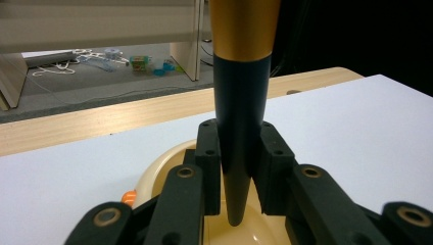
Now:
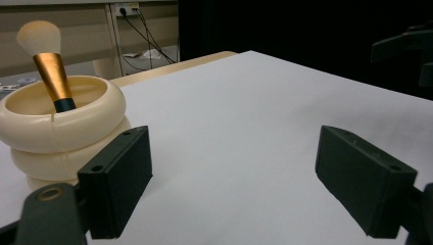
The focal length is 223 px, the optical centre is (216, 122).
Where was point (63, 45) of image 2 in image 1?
[149, 24]
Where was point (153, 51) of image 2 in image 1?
hidden
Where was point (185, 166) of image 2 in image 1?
out of view
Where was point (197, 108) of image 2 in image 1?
[337, 163]
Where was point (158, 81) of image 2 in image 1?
[274, 103]
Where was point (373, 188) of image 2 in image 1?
on the gripper
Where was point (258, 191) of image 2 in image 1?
out of view
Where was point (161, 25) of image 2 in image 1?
hidden
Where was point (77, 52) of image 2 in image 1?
[160, 33]
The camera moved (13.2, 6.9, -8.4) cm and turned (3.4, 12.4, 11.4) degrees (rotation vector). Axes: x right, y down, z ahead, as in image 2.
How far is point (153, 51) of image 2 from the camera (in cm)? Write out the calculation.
Match in image 1: hidden, so can't triangulate
Depth by eye ~ 161.5 cm
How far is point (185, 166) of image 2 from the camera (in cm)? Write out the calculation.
Match in image 1: out of view, so can't triangulate
Depth by eye ~ 27.5 cm
